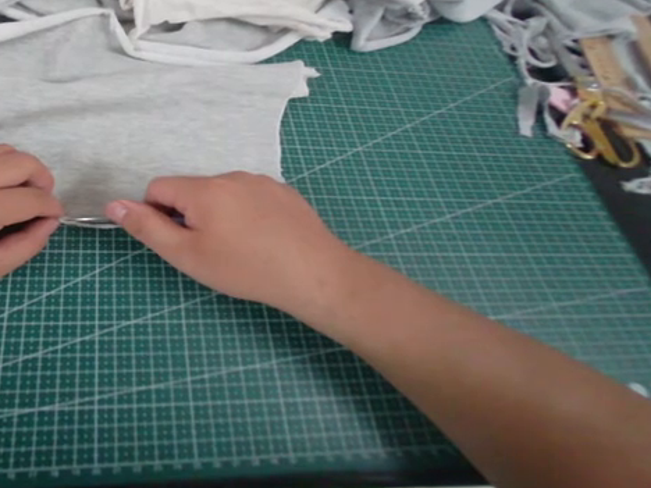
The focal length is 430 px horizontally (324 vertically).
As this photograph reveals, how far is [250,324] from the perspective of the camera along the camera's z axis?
0.293 metres

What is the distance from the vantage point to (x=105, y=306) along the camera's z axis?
247 millimetres

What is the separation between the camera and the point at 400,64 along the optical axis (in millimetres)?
424

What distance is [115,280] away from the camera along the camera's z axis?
0.251 meters

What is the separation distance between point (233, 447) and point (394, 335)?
0.119 m

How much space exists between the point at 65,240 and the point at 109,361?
3.47 inches

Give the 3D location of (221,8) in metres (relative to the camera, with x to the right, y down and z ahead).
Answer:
(-0.058, -0.234, 0.296)

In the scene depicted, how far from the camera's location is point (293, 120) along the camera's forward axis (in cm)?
34.6

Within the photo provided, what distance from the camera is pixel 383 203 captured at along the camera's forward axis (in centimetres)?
36.9

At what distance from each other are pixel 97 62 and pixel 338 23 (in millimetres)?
205

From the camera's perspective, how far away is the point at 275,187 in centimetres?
24.9

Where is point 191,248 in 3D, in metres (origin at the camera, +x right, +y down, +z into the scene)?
(-0.058, 0.007, 0.214)

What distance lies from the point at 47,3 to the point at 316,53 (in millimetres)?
239

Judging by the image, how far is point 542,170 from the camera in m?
0.462

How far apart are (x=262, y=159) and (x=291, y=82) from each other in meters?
0.080

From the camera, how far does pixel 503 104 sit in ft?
1.533

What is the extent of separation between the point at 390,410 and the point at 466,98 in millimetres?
326

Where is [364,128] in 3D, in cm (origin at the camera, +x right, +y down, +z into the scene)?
(3.6, -11.9, 38.0)
